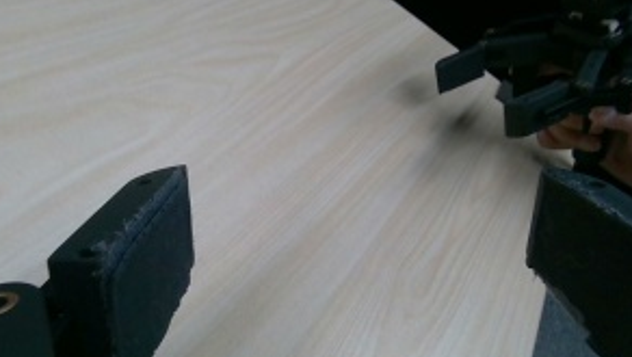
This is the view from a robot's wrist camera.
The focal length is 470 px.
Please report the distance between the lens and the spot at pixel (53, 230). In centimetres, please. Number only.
18.5

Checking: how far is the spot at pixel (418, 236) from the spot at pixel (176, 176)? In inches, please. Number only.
8.1

